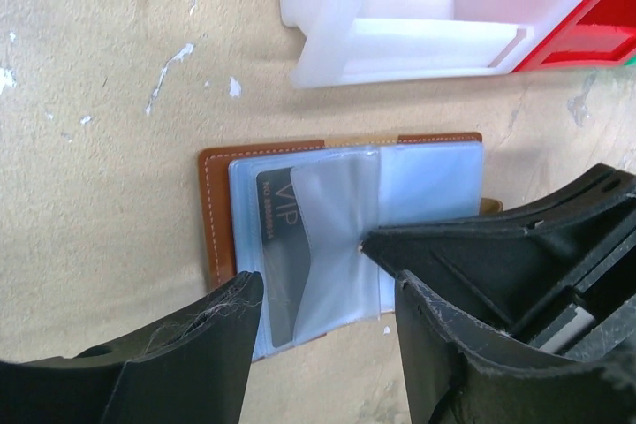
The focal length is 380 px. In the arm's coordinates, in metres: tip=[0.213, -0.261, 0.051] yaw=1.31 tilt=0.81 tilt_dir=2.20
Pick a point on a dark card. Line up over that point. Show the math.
Dark card: at (282, 227)
Spot straight below the gripper: (289, 255)
Gap right in the image ≈ -0.004 m
Gap up in the image ≈ 0.014 m
Image right, in the arm's axes = (cos(yaw), sin(yaw)) = (cos(1.31), sin(1.31)) = (0.258, 0.966)
Image up, in the arm's axes = (-sin(yaw), cos(yaw)) = (-0.966, 0.258)
Move = gap right × image right + gap up × image up = -0.004 × (0.258, 0.966) + 0.014 × (-0.966, 0.258) = (-0.015, 0.000) m
Goal = tip + move = (0.213, -0.261) + (-0.015, 0.000) = (0.198, -0.261) m
Distance to move = √((-0.015)² + 0.000²) = 0.015 m
Lined up to begin with (within 0.02 m)? 0.015 < 0.02, so yes
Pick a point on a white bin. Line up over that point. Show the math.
White bin: at (378, 40)
Spot straight below the gripper: (289, 255)
Gap right in the image ≈ 0.019 m
Gap up in the image ≈ 0.088 m
Image right, in the arm's axes = (cos(yaw), sin(yaw)) = (cos(1.31), sin(1.31)) = (0.258, 0.966)
Image up, in the arm's axes = (-sin(yaw), cos(yaw)) = (-0.966, 0.258)
Move = gap right × image right + gap up × image up = 0.019 × (0.258, 0.966) + 0.088 × (-0.966, 0.258) = (-0.080, 0.041) m
Goal = tip + move = (0.213, -0.261) + (-0.080, 0.041) = (0.133, -0.220) m
Distance to move = √((-0.080)² + 0.041²) = 0.090 m
Lined up to begin with (within 0.02 m)? 0.090 ≥ 0.02, so no
